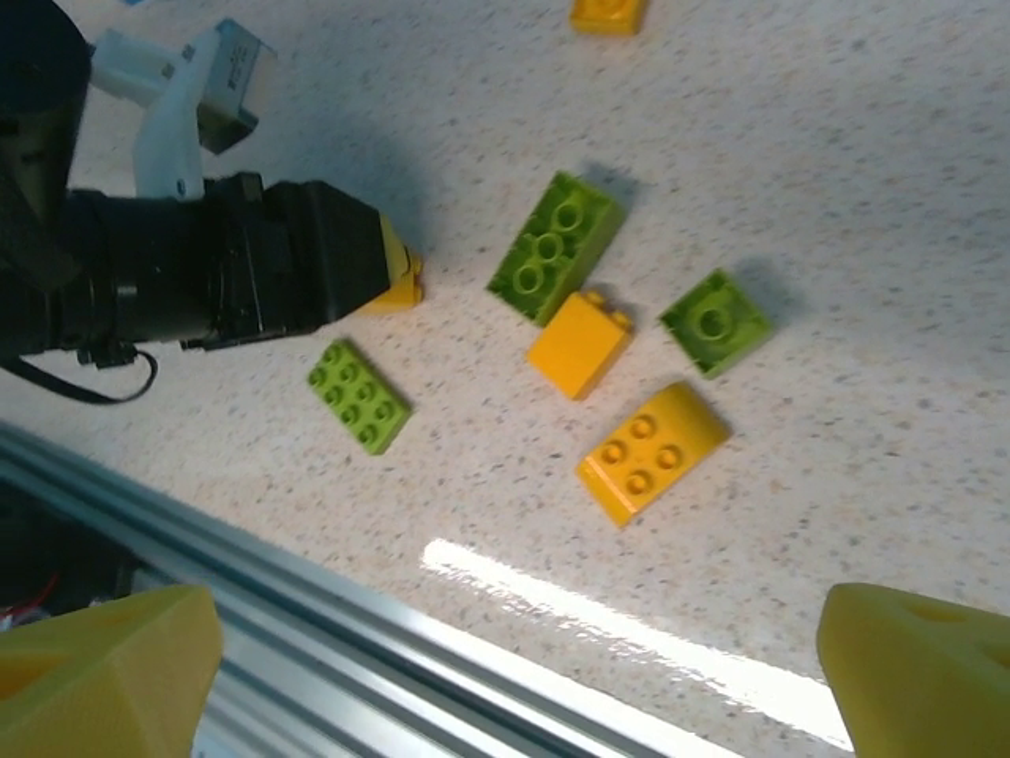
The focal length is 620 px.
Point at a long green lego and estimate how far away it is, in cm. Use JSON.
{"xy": [553, 243], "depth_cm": 27.9}
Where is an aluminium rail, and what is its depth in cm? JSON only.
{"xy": [239, 600], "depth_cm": 38.0}
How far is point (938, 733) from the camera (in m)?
0.069
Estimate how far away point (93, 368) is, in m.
0.461
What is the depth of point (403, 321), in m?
0.334
